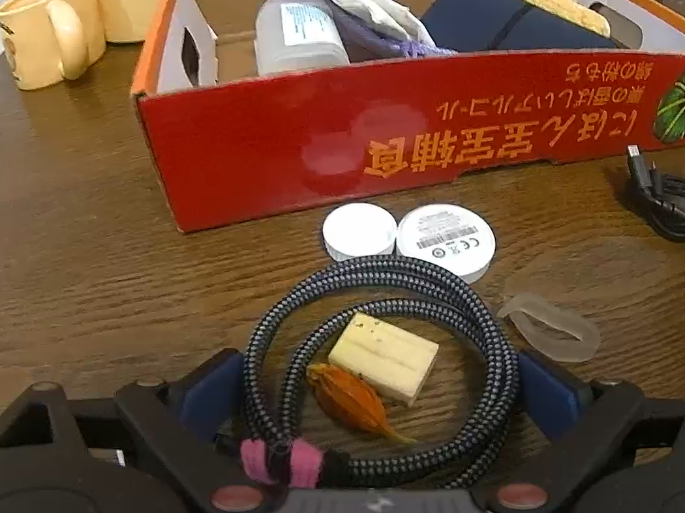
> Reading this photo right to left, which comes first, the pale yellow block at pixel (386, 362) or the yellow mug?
the pale yellow block
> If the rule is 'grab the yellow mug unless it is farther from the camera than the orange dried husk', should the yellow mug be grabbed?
no
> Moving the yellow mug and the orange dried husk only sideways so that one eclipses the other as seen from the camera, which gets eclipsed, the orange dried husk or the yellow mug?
the yellow mug
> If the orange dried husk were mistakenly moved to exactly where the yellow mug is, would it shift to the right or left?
left
